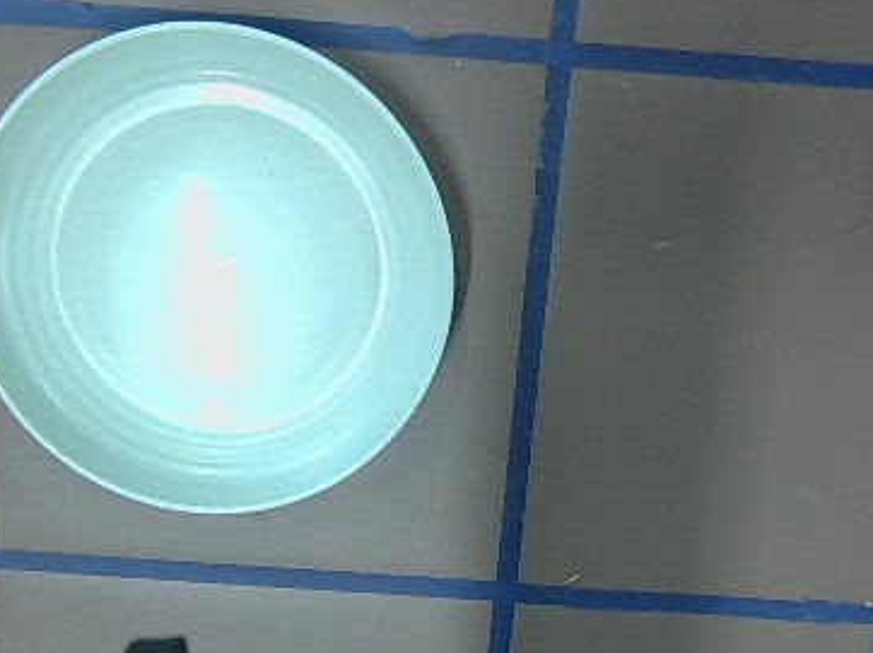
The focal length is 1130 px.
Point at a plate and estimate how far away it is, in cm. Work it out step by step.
Pixel: (206, 242)
Opposite edges: (27, 88), (383, 444)
Apparent span = sqrt((383 - 27)^2 + (444 - 88)^2) = 503 px
True span ≈ 19.6 cm
Distance from the camera = focal length * true span / apparent span = 1130 * 19.6 / 503 = 44.0 cm
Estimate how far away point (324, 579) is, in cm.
51.1
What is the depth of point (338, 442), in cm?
47.5
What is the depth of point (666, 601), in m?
0.516
